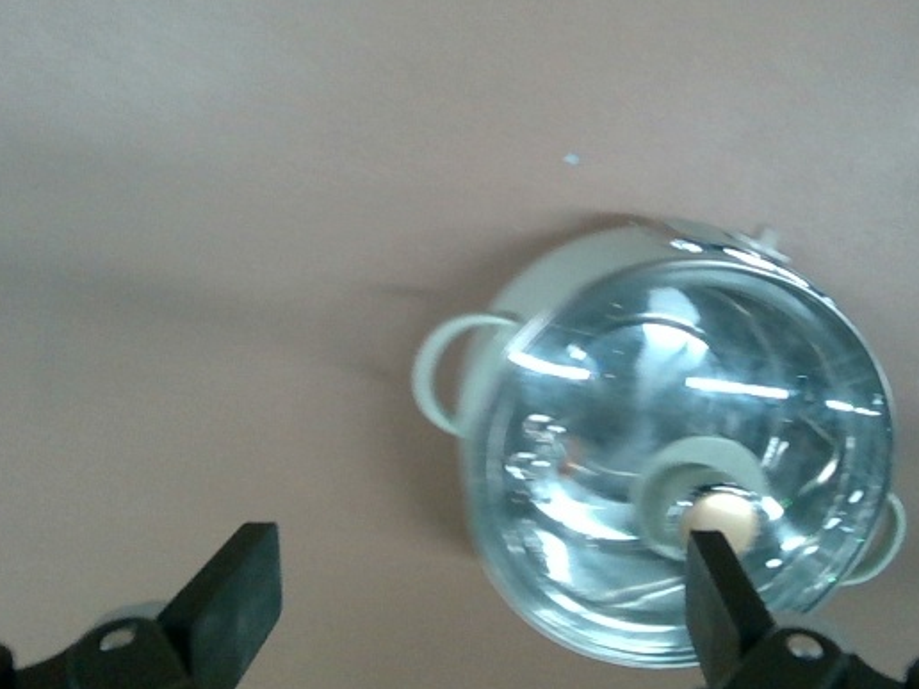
Prompt: Lateral offset direction of the lid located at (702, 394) relative to the TCP: left or right? Reply in plain English.
Response: I'm going with right.

Prompt: How far in the gripper's pointing direction does the lid lie beyond the fingertips? Roughly is fine. Reply in plain English.
Response: Something like 11 in.

